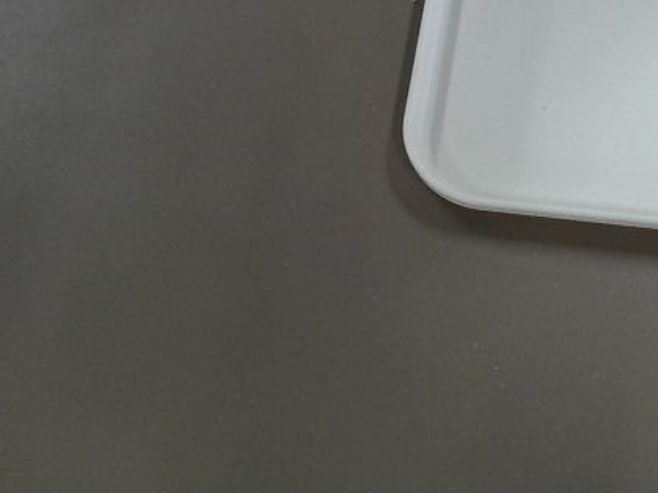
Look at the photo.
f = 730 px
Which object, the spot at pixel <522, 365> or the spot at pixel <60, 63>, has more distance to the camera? the spot at pixel <60, 63>
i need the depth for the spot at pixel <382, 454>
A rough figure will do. approximately 260 mm
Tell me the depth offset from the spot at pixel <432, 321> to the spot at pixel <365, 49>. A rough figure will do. approximately 47 mm
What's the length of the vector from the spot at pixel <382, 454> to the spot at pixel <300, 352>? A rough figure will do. approximately 49 mm
